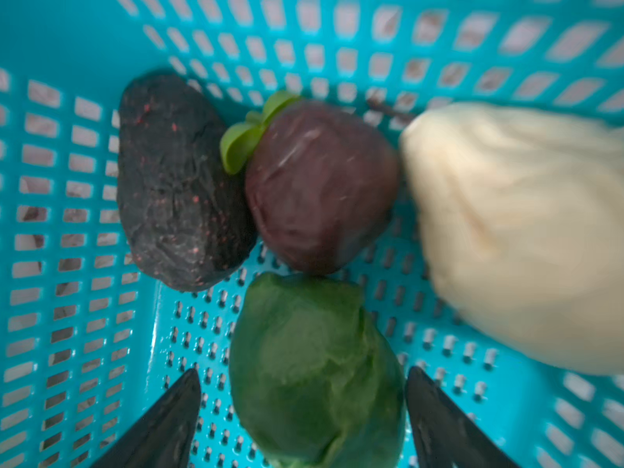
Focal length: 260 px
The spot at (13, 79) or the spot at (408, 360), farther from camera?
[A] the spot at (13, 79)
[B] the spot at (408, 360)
[B] the spot at (408, 360)
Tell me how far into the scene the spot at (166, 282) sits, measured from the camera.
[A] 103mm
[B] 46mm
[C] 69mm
[A] 103mm
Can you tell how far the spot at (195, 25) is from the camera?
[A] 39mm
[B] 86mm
[B] 86mm
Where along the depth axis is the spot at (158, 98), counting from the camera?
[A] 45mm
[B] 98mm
[B] 98mm
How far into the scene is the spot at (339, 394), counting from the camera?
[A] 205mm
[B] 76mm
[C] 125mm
[B] 76mm
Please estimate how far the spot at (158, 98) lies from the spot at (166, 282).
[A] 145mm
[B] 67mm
[B] 67mm
